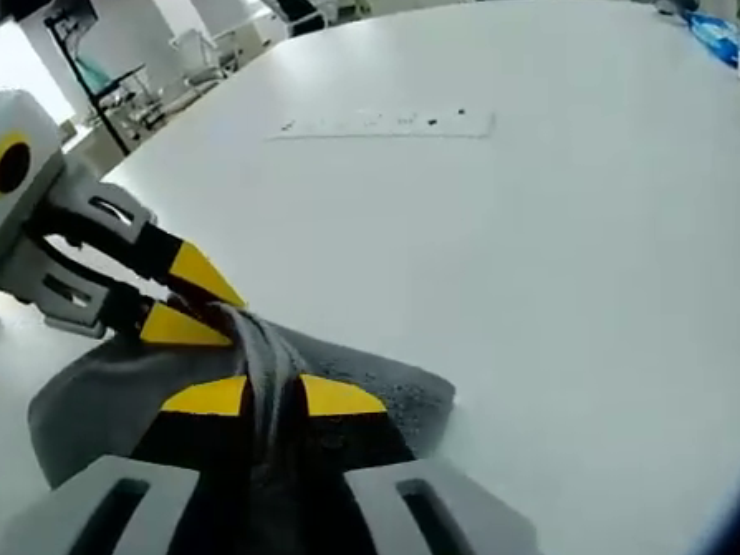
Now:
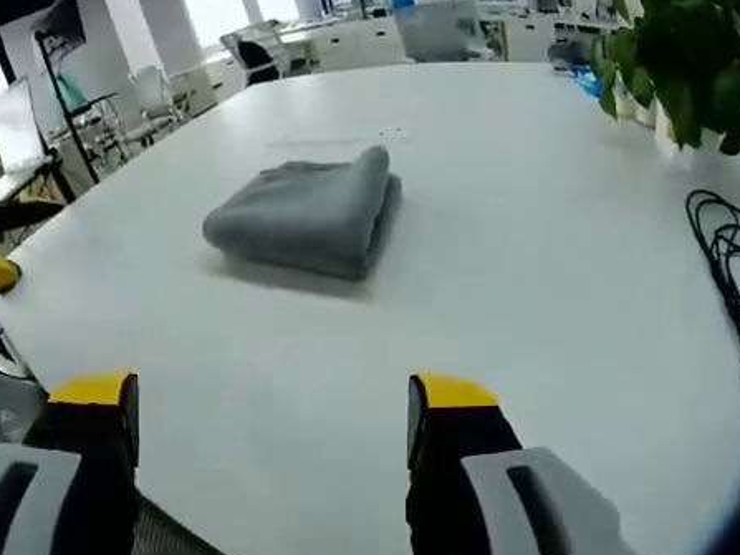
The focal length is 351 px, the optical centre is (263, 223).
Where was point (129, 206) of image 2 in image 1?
hidden
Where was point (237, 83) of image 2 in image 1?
[280, 38]
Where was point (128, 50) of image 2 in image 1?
[168, 16]
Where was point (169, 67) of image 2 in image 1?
[212, 27]
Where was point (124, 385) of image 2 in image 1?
on the gripper
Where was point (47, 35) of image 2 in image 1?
[58, 20]
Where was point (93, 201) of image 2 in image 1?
hidden
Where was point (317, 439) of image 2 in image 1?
out of view
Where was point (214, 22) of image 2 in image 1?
out of view
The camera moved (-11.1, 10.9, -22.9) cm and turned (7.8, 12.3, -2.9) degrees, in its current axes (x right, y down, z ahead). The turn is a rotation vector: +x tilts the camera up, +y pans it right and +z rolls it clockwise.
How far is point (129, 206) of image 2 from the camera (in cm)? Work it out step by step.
Match in image 1: hidden, so can't triangulate
Estimated depth ~ 64.9 cm
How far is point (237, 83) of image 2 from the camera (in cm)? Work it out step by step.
Match in image 1: (280, 38)
Lens distortion: too large to triangulate
Estimated depth ~ 361.9 cm
